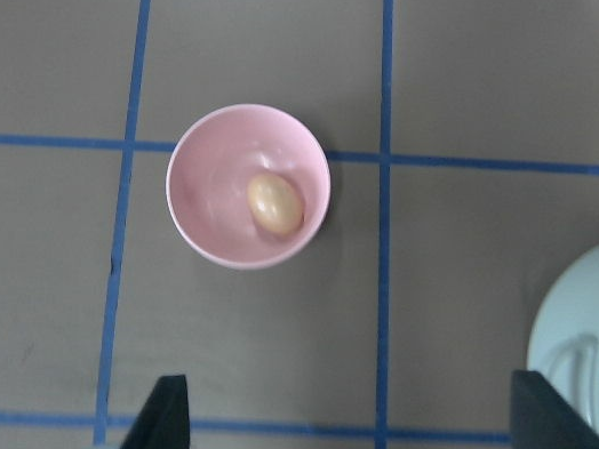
Width of the pink bowl please.
(a) 3 in
(b) 10 in
(c) 1 in
(d) 5 in
Answer: (d) 5 in
Is the egg more than 0.95 in in width?
(a) No
(b) Yes
Answer: (b) Yes
